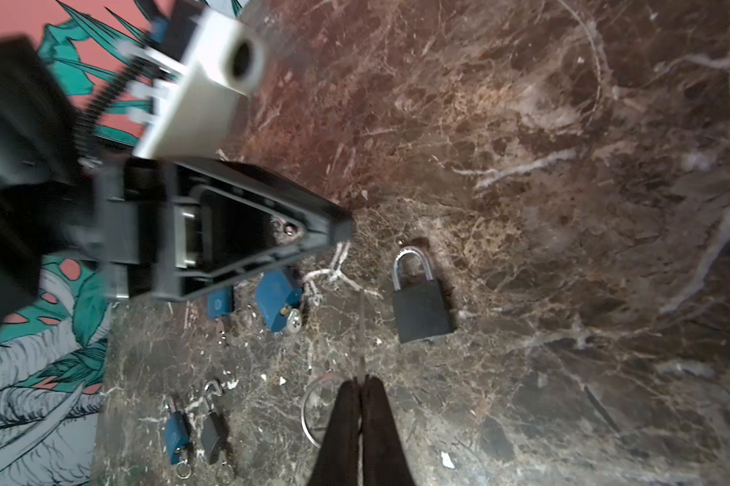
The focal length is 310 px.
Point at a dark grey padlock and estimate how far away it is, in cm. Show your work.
Pixel: (418, 302)
Edge pixels: (406, 247), (427, 337)
Apparent size = √((427 - 406)² + (337 - 247)²) = 92 px
Actual size ≈ 5.1 cm
Distance = focal length · actual size / apparent size = 310 · 5.1 / 92 = 17.2 cm
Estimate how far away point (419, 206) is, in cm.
20.0
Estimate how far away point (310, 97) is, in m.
0.300
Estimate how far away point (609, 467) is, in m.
0.123
